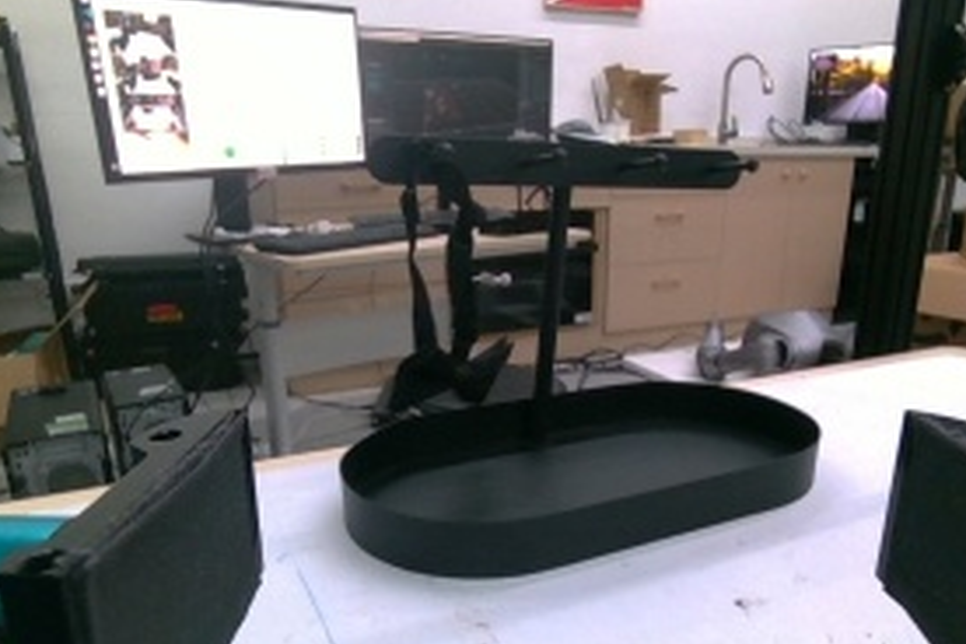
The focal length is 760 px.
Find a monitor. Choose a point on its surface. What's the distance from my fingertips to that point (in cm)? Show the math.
Where the fingertips would meet: pixel (558, 460), depth ≈ 11.4 cm
Monitor: pixel (222, 71), depth ≈ 160.1 cm
Forward = object depth - fingertip depth = 160.1 - 11.4 = 148.7 cm
Right of the fingertips ≈ -58.5 cm
Down from the fingertips ≈ -72.4 cm
Total distance = sqrt(forward^2 + right^2 + down^2) = sqrt(148.7^2 + (-58.5)^2 + (-72.4)^2) = 175.4 cm
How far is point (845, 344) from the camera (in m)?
2.580
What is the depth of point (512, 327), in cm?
306.9
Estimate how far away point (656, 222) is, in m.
3.139
